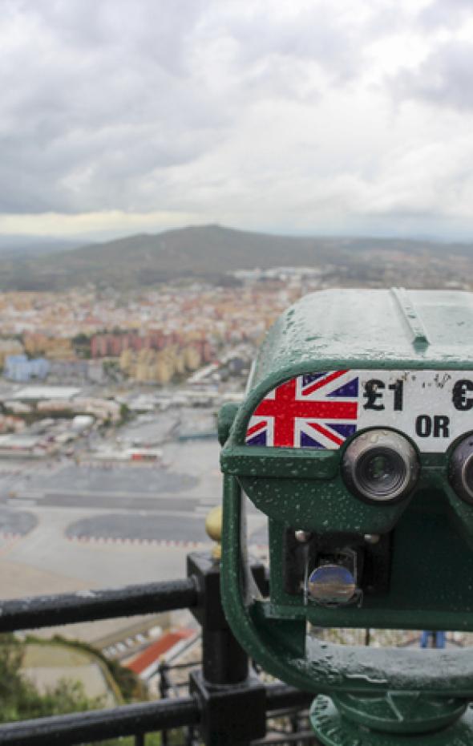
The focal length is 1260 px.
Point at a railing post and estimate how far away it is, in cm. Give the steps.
Pixel: (223, 666)
Opposite edges: (204, 553), (237, 745)
Size in pixels = sqrt((237 - 204)^2 + (745 - 553)^2) = 195 px
Physical size: about 23.0 cm
Distance from the camera = focal length * physical size / size in pixels = 1260 * 23.0 / 195 = 148.6 cm
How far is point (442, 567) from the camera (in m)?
1.396
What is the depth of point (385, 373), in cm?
136.0
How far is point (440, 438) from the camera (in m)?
1.357
